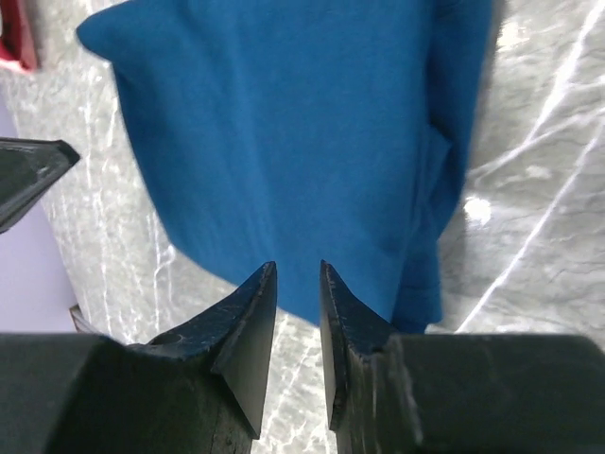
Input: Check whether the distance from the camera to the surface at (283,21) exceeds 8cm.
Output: Yes
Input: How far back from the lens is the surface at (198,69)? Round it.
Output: 21cm
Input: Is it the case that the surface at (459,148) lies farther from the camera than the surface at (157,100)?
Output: No
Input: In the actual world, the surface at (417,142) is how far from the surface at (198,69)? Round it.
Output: 13cm
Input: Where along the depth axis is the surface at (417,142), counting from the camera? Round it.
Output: 15cm
